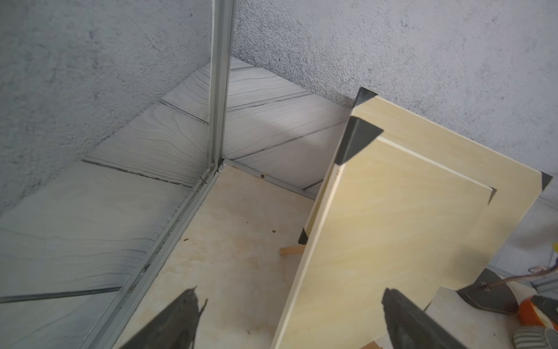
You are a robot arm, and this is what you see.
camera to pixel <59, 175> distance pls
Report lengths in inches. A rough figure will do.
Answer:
approximately 8 inches
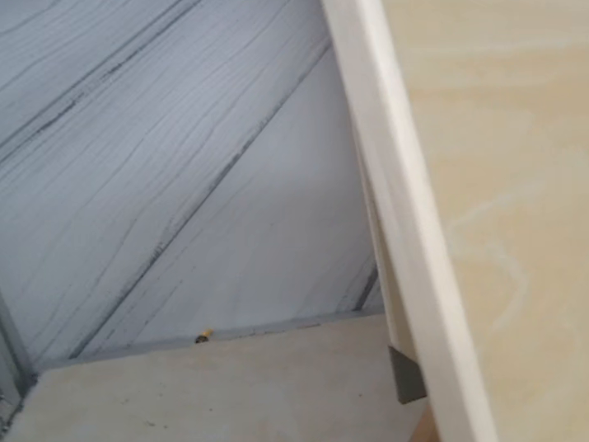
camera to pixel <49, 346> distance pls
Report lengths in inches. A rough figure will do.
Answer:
approximately 21 inches
